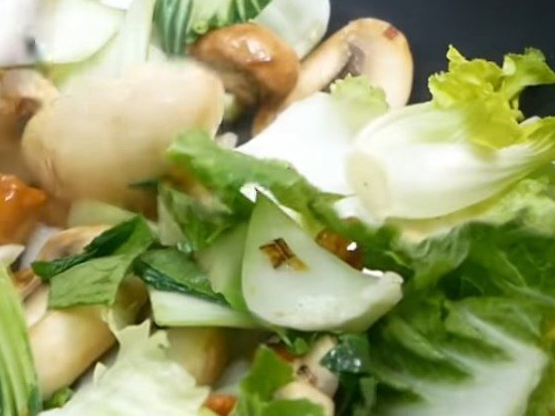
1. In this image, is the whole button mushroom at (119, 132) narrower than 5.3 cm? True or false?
true
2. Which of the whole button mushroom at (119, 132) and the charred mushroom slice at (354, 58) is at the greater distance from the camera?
the charred mushroom slice
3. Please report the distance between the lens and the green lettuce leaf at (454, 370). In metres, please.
about 0.361 m
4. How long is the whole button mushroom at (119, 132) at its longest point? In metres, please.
about 0.050 m
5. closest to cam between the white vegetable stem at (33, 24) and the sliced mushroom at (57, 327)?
the sliced mushroom
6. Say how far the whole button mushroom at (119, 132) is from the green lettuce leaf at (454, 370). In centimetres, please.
about 10.1 cm
